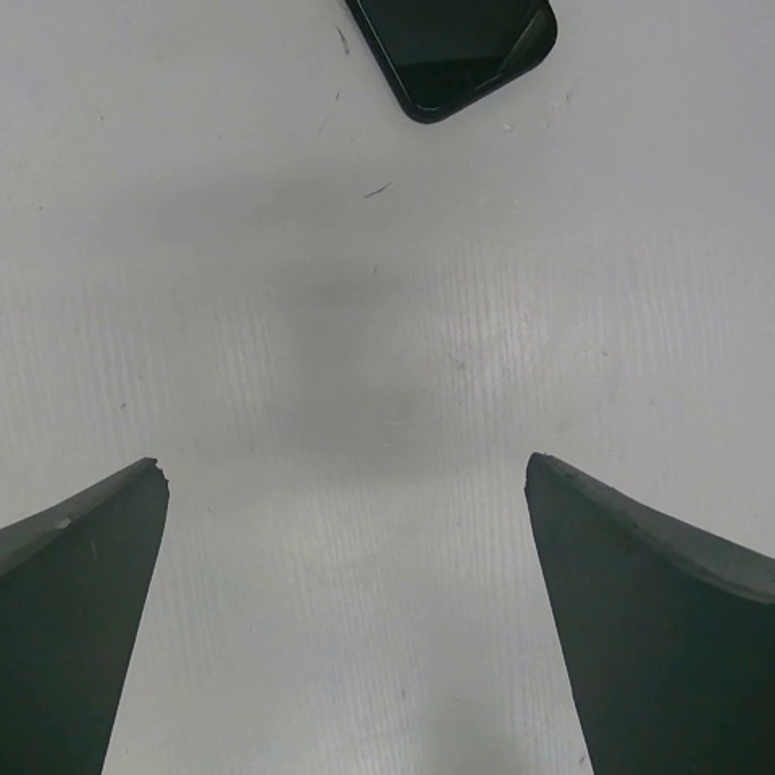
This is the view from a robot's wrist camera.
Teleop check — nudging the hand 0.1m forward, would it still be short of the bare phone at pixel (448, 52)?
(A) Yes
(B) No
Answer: A
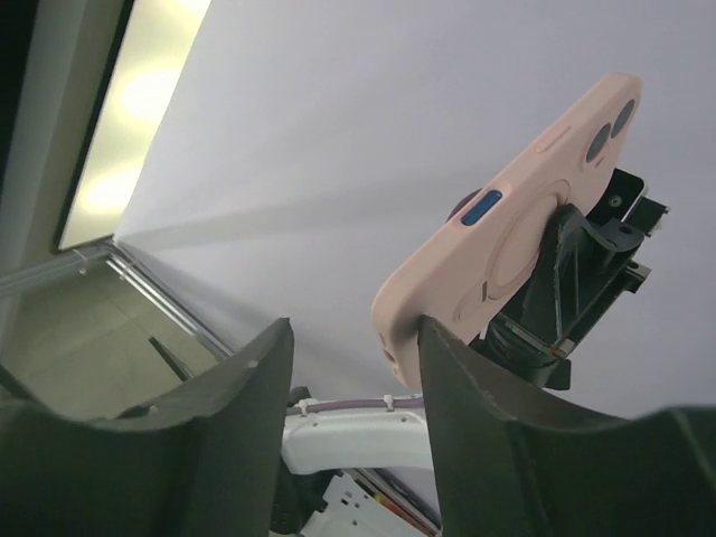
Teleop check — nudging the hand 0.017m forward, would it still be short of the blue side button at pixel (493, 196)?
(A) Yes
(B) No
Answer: A
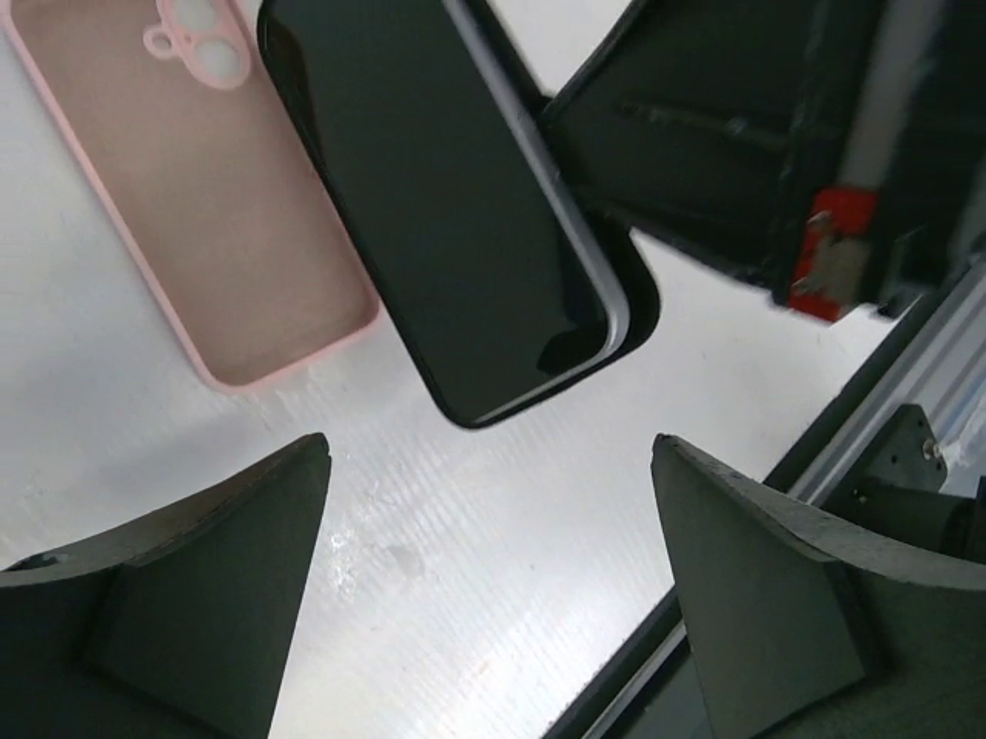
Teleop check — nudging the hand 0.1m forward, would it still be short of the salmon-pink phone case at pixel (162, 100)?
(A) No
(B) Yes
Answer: B
